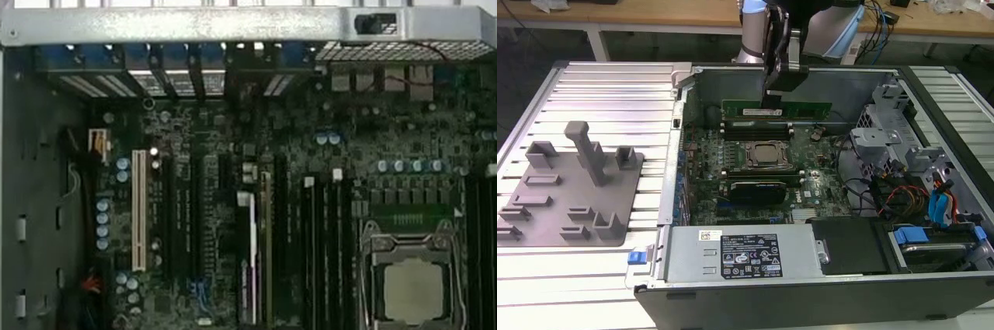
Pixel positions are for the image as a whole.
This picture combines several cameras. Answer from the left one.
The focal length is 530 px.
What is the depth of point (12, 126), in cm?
25.3
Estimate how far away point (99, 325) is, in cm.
35.5
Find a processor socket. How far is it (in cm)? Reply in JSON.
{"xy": [408, 289], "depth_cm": 38.1}
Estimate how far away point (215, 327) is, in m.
0.38
